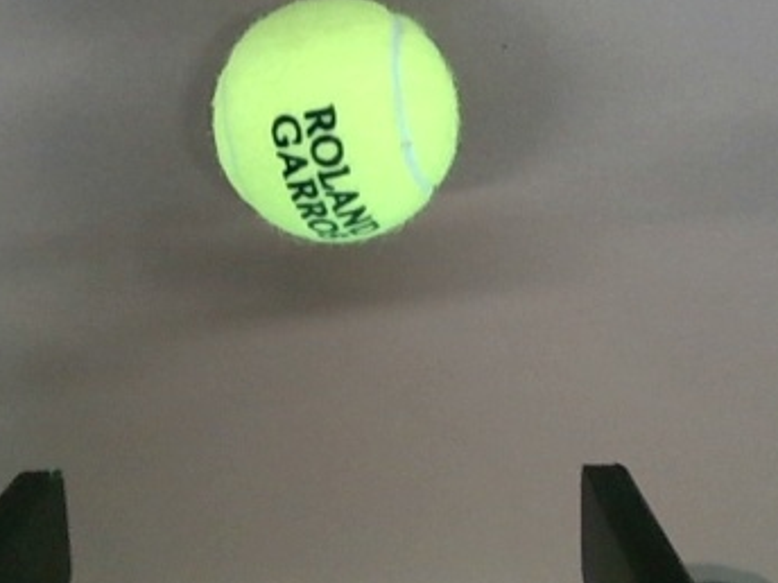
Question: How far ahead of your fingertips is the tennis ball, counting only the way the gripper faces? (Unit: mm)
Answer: 70 millimeters

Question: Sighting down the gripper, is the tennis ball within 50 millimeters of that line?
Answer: nope

